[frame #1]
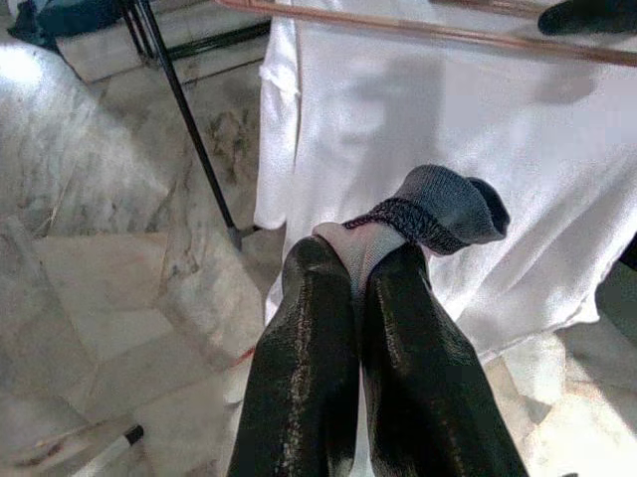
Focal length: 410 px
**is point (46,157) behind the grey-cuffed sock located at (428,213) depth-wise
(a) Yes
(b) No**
a

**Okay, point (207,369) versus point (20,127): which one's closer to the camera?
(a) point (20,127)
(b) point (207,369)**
b

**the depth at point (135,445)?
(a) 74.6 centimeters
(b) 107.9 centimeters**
a

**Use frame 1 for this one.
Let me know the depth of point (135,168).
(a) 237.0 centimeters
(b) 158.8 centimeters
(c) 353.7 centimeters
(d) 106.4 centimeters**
d

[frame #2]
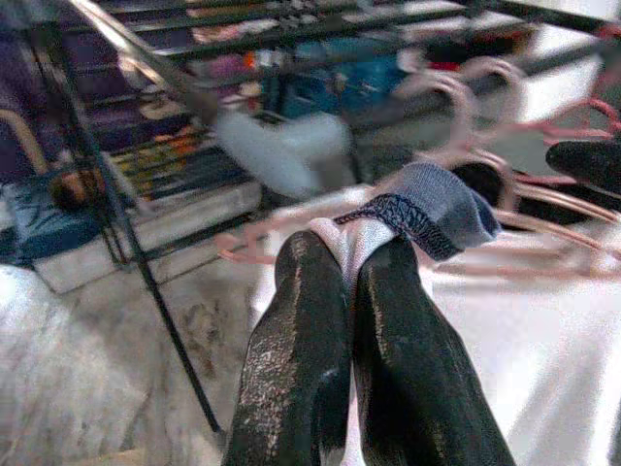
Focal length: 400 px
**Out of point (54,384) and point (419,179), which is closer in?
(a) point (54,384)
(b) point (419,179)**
b

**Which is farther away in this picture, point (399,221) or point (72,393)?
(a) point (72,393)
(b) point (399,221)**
a

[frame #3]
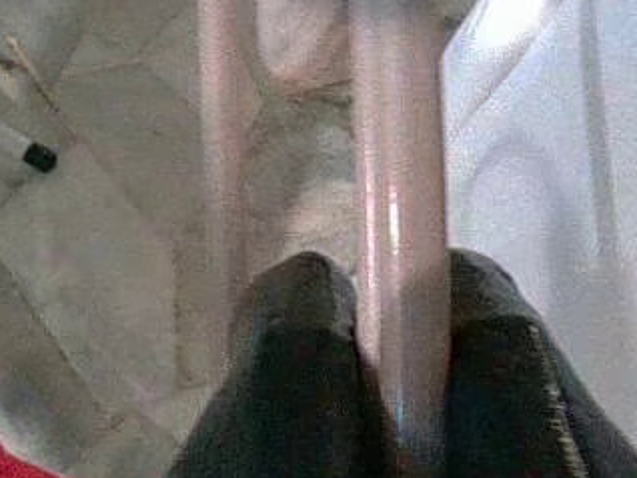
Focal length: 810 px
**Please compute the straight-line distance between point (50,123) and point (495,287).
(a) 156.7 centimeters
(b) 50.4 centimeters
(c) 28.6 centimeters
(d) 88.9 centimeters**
d

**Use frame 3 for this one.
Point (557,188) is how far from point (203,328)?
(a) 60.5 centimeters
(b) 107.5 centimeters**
a

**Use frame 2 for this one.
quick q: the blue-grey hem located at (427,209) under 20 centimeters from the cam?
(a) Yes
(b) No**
a

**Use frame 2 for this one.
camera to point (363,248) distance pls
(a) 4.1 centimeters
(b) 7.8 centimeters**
b

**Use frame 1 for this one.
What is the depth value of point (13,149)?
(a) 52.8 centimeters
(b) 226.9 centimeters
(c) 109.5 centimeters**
c

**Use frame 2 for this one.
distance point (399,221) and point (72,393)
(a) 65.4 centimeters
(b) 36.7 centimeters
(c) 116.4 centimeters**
c

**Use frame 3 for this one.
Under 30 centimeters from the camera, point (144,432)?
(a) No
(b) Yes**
a

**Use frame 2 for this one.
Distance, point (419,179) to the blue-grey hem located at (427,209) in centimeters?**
1.0 centimeters.

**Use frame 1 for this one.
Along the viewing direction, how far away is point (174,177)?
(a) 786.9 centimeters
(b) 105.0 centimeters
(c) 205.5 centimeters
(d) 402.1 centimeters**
b

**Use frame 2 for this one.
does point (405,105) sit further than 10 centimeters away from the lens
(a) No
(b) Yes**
b

